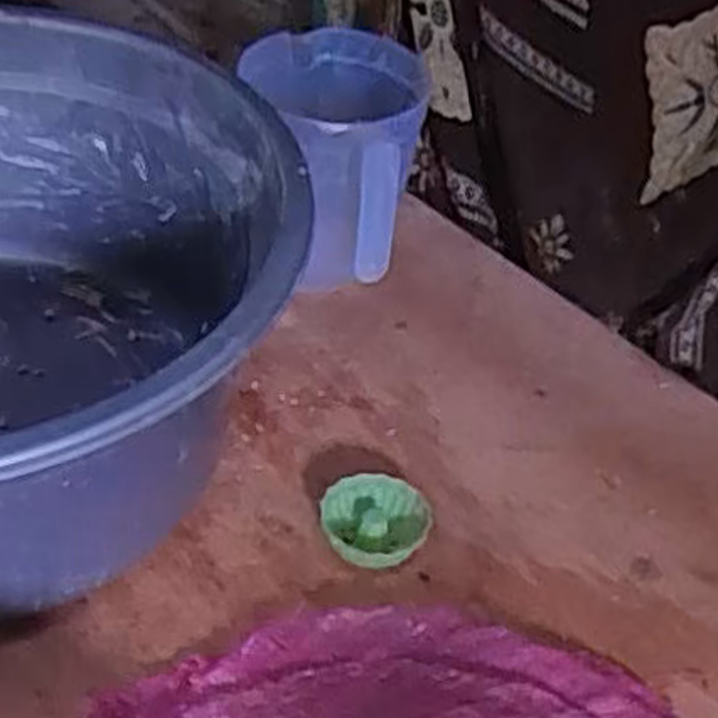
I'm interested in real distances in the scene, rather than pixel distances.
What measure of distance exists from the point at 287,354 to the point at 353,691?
0.284 m

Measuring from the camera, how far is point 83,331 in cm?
74.7

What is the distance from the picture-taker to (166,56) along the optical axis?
2.250 ft

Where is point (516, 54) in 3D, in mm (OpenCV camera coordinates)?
(104, -206, 821)

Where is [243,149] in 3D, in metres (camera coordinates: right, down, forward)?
(-0.070, -0.120, 0.655)

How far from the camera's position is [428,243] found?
2.903 feet

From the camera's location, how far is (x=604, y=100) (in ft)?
2.573

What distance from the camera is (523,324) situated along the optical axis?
32.25 inches

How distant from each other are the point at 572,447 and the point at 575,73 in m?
0.253

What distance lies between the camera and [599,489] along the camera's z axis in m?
0.695

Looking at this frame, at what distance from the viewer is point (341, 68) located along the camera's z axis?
2.693ft

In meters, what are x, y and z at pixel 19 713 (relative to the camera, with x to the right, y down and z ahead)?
(-0.173, 0.181, 0.518)

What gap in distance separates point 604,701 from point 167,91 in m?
0.441

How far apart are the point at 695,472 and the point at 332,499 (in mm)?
234

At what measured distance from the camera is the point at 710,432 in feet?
2.448

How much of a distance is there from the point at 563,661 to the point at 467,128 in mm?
465

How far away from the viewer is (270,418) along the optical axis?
0.715 metres

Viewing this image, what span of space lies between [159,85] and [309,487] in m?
0.267
